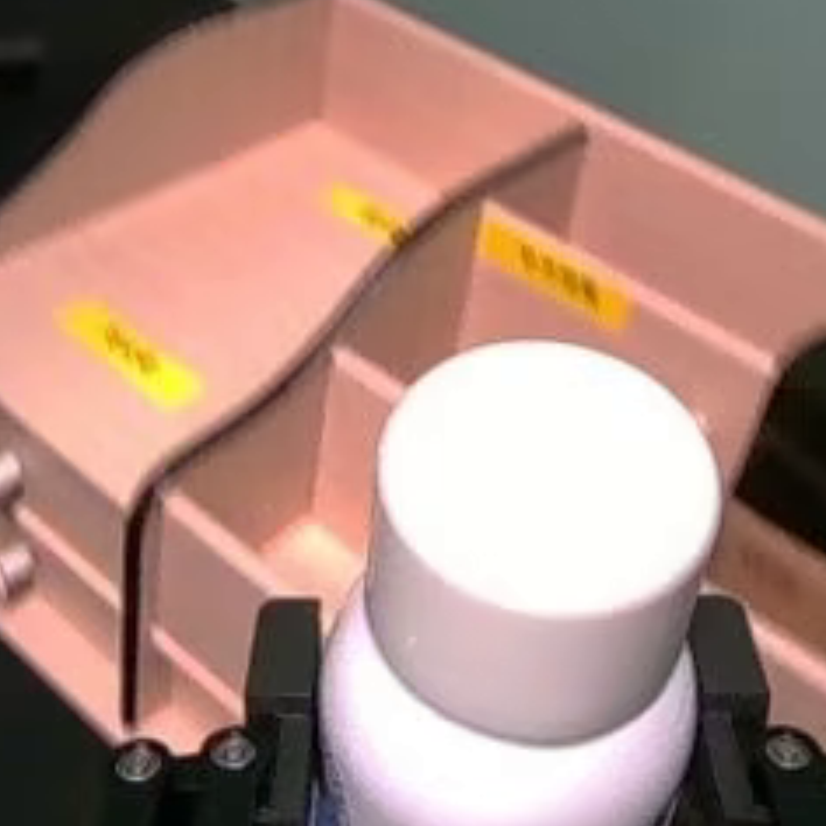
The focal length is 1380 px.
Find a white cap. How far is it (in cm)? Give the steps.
Pixel: (551, 505)
Edges: (524, 740), (563, 343)
Span in pixels = sqrt((563 - 524)**2 + (740 - 343)**2) = 399 px
True span ~ 3.9 cm
Depth = focal length * true span / span in pixels = 1380 * 3.9 / 399 = 13.5 cm
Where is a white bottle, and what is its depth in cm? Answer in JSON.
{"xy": [509, 673], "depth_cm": 12.5}
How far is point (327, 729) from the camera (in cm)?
14.3
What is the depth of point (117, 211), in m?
0.431
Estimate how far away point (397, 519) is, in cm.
12.7
